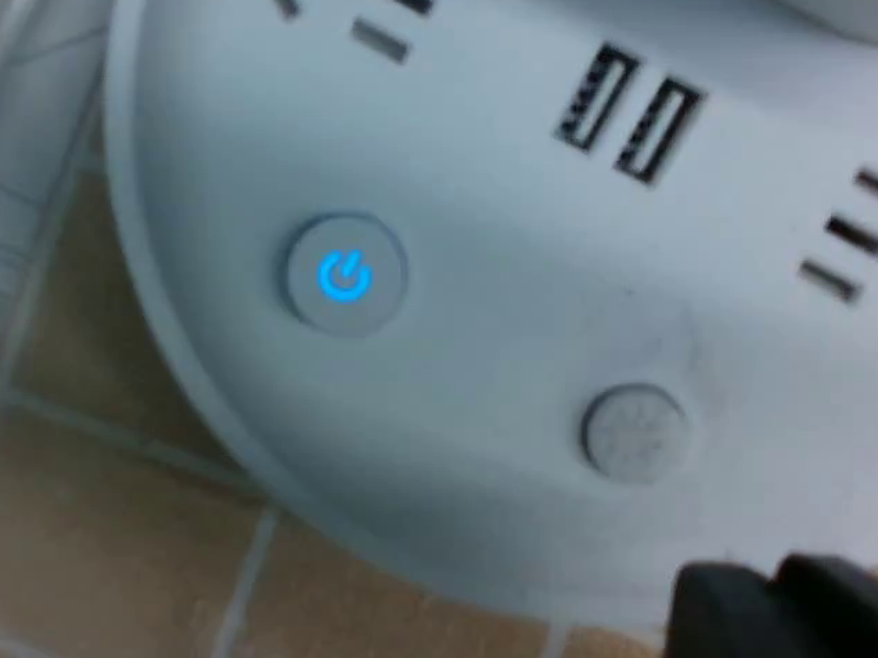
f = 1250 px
Query: How wide does the plain grey button near 634,432 measure?
Result: 0.014 m
Query: Estimate the camera's range to the blue-lit power button near 344,274.
Result: 0.158 m
Query: Let me know the depth of the plain grey button near 634,432.
Result: 0.158 m
